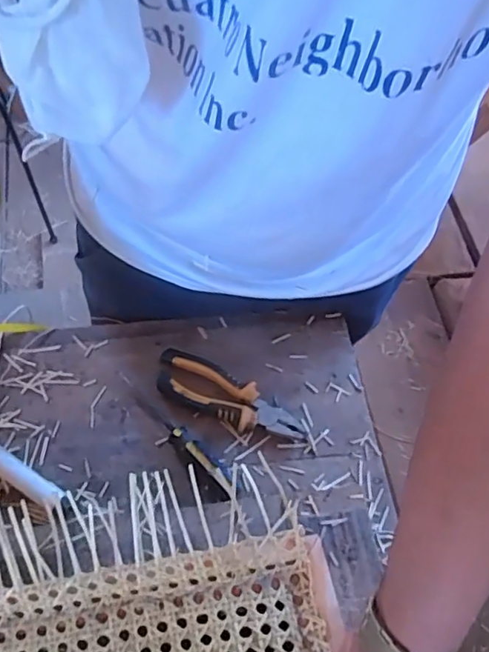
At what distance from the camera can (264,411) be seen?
56.6cm

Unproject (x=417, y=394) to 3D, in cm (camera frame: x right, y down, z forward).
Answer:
(42.7, 17.3, 140.4)

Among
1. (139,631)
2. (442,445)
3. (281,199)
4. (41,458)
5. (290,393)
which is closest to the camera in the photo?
(442,445)

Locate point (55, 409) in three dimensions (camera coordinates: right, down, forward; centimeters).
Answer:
(-19.4, 8.6, 56.4)

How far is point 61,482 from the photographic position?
20.56 inches

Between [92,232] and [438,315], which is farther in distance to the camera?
[438,315]

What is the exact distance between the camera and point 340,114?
0.254m

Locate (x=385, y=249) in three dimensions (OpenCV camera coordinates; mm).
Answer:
(125, -66, 520)

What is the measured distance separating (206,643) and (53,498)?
0.216 metres

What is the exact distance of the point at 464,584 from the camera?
0.291 meters

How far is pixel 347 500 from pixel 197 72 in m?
0.379

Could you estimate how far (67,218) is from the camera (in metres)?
1.703

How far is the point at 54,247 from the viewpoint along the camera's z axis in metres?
1.637

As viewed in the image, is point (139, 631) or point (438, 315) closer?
point (139, 631)

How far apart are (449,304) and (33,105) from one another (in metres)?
1.466

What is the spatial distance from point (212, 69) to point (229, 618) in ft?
1.106

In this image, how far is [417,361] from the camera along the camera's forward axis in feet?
4.798

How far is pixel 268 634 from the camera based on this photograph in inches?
14.67

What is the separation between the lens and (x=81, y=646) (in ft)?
1.163

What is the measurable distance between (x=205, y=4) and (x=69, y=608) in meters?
0.364

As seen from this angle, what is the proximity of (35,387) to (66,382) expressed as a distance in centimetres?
3.2

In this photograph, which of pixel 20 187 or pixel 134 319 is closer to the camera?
pixel 134 319

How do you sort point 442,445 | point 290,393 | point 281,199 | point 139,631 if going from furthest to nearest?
point 290,393 > point 139,631 > point 281,199 > point 442,445
